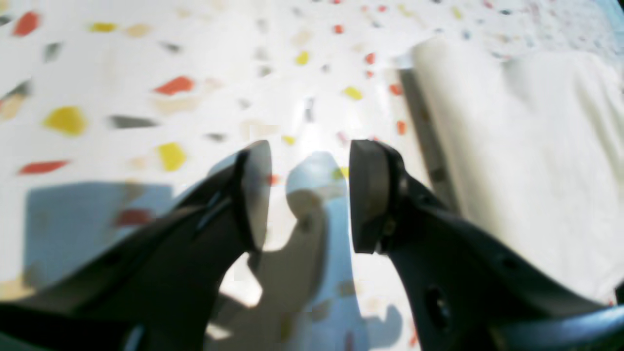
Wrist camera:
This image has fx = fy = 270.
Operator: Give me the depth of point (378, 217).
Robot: I'd estimate 3.4 inches.
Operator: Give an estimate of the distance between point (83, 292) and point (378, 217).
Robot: They're about 2.9 inches apart.
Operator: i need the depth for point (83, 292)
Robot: About 1.9 inches from the camera.
